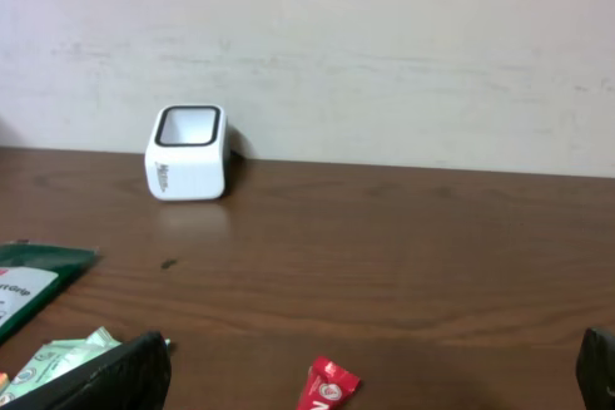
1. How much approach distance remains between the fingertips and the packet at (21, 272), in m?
0.223 m
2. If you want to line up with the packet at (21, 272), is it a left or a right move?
Left
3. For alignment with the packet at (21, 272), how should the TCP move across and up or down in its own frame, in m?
0.300 m to the left, 0.116 m down
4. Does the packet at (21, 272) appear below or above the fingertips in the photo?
Above
